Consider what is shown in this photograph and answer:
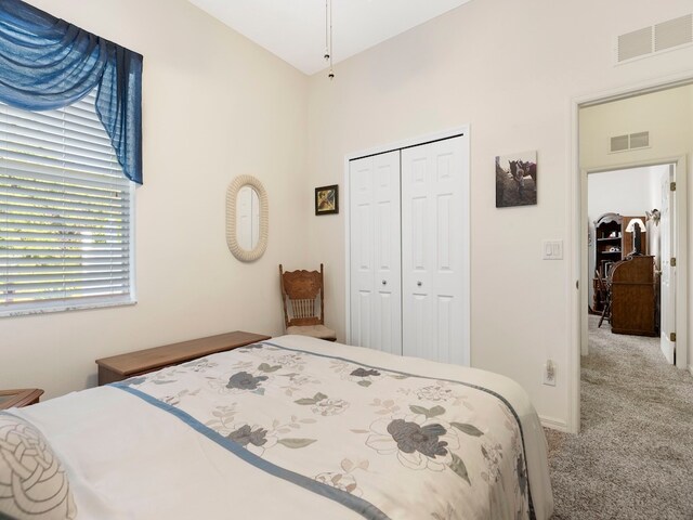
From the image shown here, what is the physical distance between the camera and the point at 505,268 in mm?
2551

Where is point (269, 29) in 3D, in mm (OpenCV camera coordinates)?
(-663, -1970, 2961)

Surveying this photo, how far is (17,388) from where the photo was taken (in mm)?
1841

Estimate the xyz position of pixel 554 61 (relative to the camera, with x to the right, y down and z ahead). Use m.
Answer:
(1.41, -1.35, 2.34)

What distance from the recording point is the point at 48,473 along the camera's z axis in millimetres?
683

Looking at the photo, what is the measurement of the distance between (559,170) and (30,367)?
3396 millimetres

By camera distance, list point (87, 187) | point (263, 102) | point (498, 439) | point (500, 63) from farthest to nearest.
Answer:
point (263, 102)
point (500, 63)
point (87, 187)
point (498, 439)

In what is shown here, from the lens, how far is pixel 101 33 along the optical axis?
2.16 metres

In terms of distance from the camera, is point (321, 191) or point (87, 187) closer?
point (87, 187)

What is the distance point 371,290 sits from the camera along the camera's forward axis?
10.8 ft

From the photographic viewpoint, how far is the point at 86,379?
6.87 ft

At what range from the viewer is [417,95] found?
2.96 metres

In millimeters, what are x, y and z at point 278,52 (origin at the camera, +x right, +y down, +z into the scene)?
(-645, -1975, 3295)

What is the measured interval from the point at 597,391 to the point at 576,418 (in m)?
0.89

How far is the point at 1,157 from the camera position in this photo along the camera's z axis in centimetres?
181

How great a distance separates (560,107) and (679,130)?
2146mm

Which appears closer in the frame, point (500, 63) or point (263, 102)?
point (500, 63)

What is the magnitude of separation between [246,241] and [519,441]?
2.54 metres

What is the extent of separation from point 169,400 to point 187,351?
1.11 metres

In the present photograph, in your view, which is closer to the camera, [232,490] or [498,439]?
[232,490]

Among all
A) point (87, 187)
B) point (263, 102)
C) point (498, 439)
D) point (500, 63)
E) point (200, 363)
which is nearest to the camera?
point (498, 439)

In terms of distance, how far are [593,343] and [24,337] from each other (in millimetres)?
5652

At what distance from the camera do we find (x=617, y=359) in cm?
382
